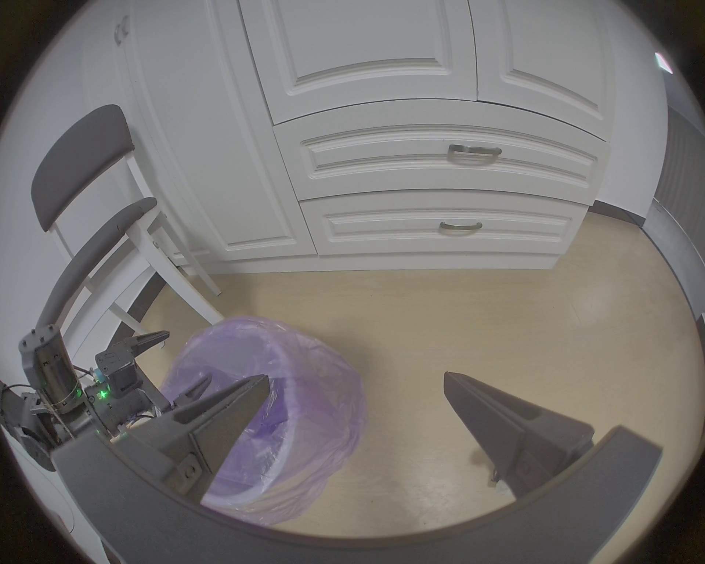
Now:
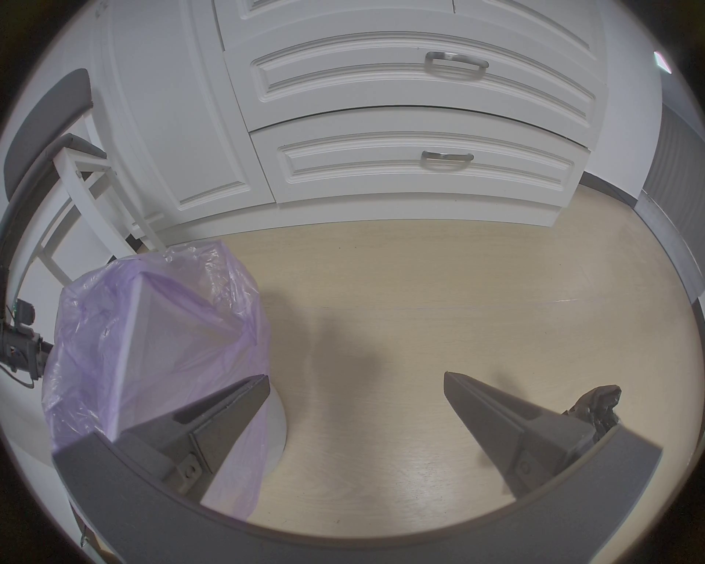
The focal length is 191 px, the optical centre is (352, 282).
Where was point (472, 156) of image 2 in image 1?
[481, 225]
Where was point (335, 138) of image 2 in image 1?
[370, 212]
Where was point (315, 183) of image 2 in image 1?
[352, 243]
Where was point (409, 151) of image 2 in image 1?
[429, 222]
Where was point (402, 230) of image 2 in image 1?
[422, 281]
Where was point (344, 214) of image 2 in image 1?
[374, 265]
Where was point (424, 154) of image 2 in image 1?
[442, 225]
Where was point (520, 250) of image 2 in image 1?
[519, 297]
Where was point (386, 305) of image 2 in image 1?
[407, 347]
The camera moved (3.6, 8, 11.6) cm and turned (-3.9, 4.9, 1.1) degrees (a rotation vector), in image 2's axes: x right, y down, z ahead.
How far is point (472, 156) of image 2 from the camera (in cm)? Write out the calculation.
In image 1: (481, 225)
Lens distortion: too large to triangulate
Depth ≈ 30.2 cm
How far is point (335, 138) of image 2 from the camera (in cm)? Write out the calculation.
In image 1: (370, 212)
Lens distortion: too large to triangulate
Depth ≈ 31.8 cm
